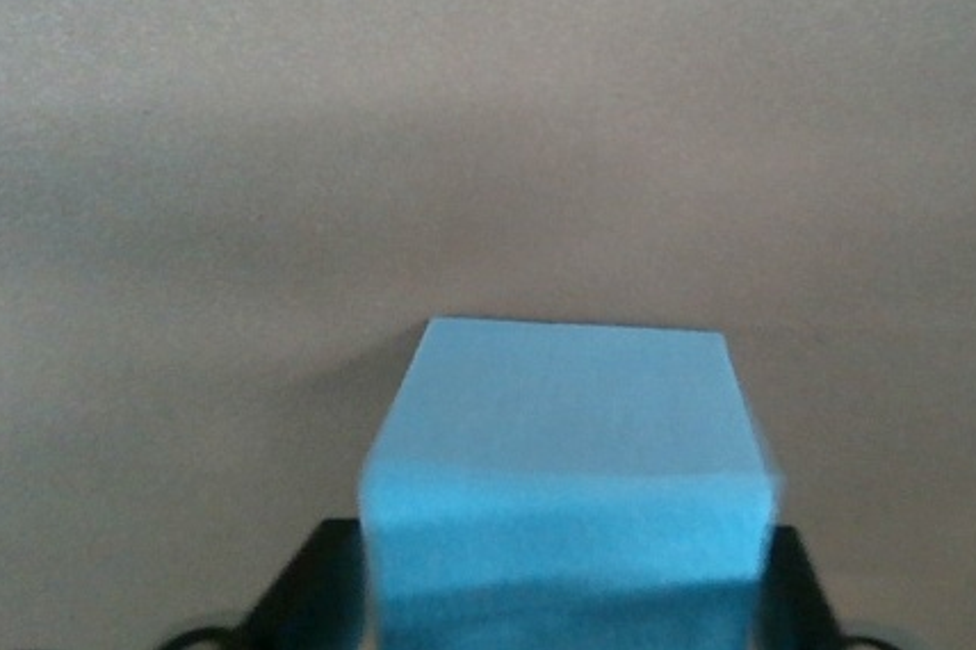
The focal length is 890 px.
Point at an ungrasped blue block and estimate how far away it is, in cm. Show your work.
Position in the image: (568, 500)
Edge pixels: (371, 554), (760, 564)
Size in pixels = √((760 - 371)² + (564 - 554)²) = 389 px
Actual size ≈ 5.9 cm
Distance = focal length × actual size / size in pixels = 890 × 5.9 / 389 = 13.5 cm
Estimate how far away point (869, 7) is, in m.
0.156
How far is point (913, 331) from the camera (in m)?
0.174
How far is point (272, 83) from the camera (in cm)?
15.6
